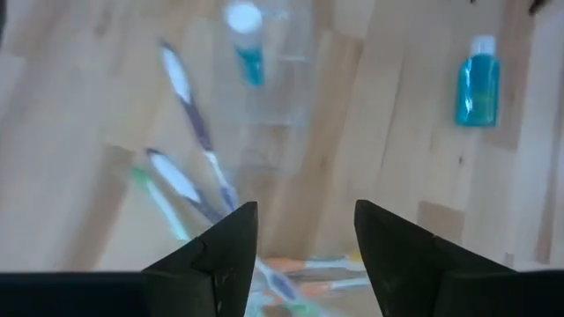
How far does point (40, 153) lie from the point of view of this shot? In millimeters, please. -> 256 mm
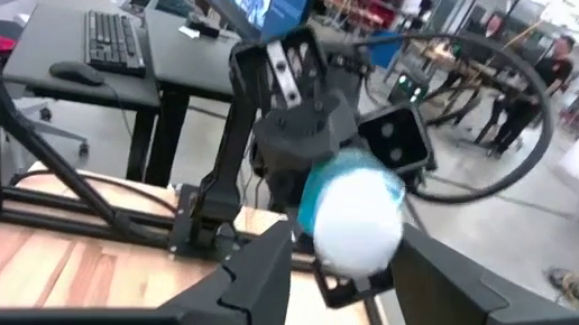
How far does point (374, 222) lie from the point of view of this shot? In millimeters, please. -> 92 mm
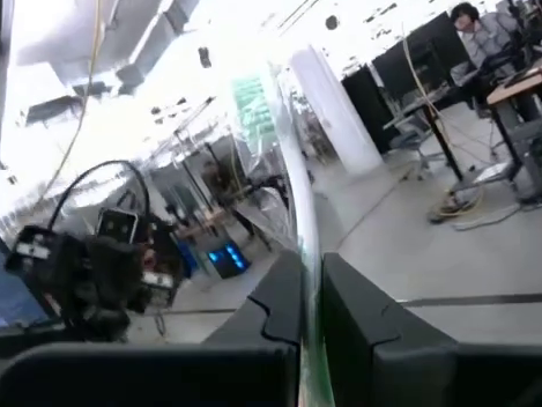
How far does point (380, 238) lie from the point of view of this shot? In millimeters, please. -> 3844 mm
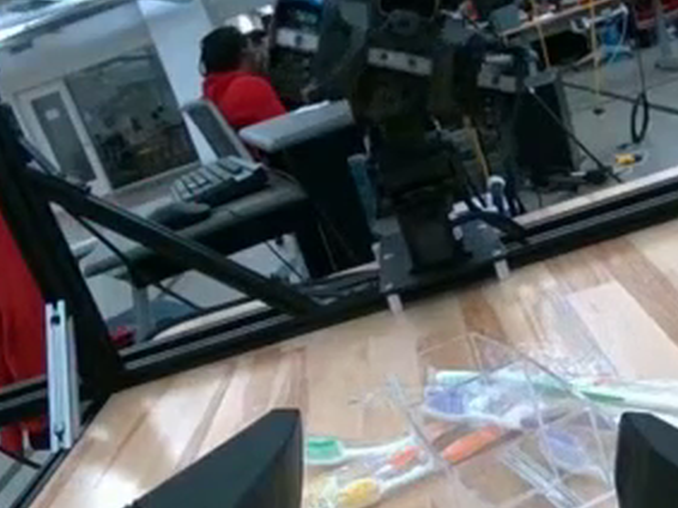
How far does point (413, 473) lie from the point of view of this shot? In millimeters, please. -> 454 mm
